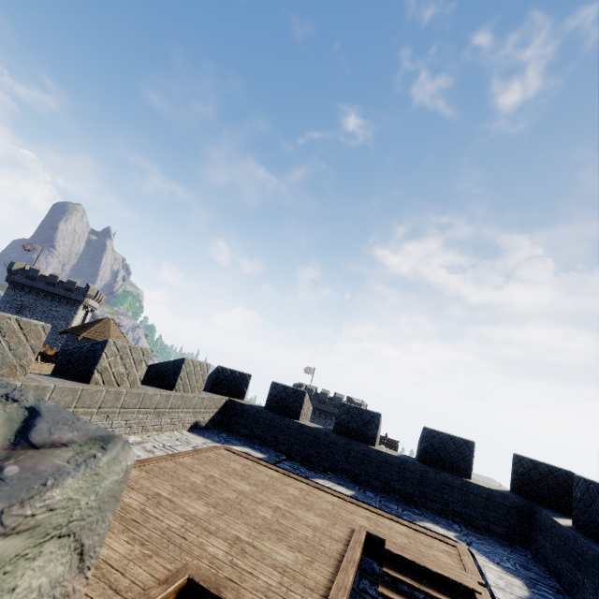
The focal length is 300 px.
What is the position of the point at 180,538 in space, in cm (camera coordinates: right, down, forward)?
(-152, 304, 381)

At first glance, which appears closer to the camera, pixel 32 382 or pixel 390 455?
pixel 32 382

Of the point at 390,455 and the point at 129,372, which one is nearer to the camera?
the point at 129,372

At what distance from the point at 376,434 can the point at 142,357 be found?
697cm

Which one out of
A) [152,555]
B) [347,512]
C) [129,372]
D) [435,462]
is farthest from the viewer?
[435,462]

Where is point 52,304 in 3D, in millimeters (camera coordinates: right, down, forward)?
(-39165, 817, 47562)

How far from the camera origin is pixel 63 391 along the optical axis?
5484mm

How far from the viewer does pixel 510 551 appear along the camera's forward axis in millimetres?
6637

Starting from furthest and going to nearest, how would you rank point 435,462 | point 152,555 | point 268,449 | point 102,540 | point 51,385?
point 268,449, point 435,462, point 51,385, point 152,555, point 102,540

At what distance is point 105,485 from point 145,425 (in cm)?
802

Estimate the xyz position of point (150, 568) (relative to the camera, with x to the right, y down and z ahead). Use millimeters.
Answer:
(-1580, 2848, 3170)

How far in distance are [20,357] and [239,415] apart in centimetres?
664

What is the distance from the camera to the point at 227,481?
6031 millimetres

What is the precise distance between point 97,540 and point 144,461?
6219 mm

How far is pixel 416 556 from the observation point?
4.98 metres

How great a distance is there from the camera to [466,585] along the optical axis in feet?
14.9

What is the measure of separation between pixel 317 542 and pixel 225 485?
207 cm

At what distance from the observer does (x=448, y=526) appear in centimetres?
712

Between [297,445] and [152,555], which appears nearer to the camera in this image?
[152,555]

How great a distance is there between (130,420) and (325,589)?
5.44 metres

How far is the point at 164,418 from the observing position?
26.1ft

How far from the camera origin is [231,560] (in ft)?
12.1

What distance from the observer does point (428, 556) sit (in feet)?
16.7
